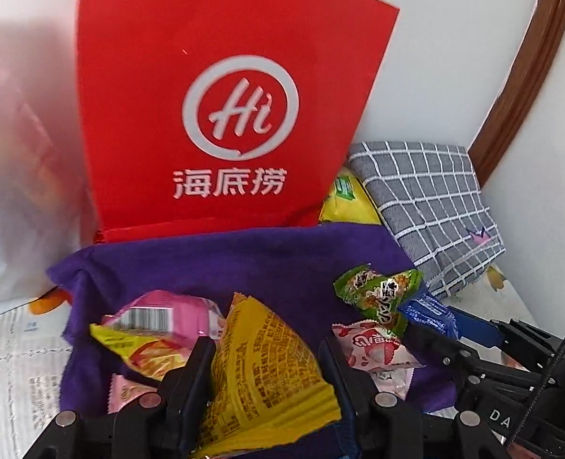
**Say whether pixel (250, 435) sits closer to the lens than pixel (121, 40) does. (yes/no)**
yes

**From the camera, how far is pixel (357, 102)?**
approximately 9.0 in

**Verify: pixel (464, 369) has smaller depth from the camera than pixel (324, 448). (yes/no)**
yes

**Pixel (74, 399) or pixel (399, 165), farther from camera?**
pixel (399, 165)

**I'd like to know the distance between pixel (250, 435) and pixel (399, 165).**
approximately 15.8 in

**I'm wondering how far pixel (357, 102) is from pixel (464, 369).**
approximately 8.4 in

